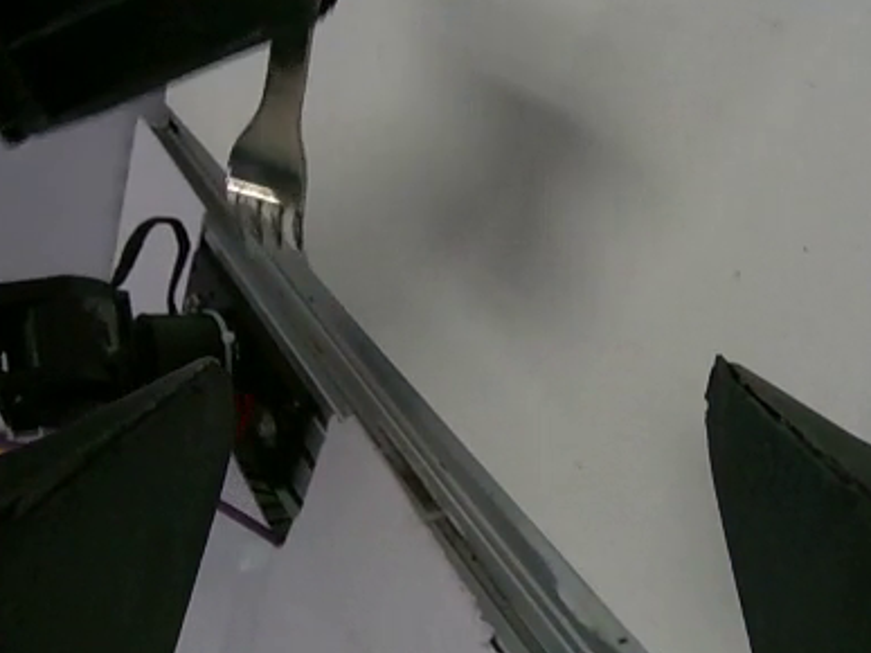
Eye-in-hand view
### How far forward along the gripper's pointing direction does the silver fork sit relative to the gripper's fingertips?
3.8 inches.

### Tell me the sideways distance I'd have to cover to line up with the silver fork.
Left by 2.3 inches.

